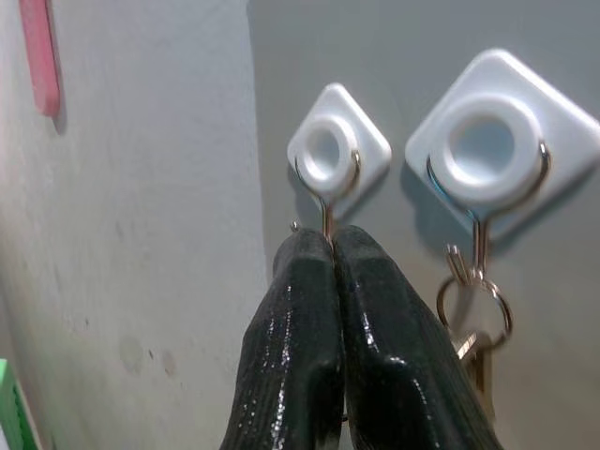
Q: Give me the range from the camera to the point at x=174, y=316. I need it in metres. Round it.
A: 0.31 m.
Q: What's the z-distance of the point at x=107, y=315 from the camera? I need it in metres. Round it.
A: 0.48 m.
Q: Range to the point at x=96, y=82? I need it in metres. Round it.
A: 0.38 m.
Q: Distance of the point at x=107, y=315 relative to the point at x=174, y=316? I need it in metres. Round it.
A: 0.22 m.
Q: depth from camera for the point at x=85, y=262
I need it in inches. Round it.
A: 21 in.
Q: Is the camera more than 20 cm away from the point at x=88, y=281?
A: Yes.
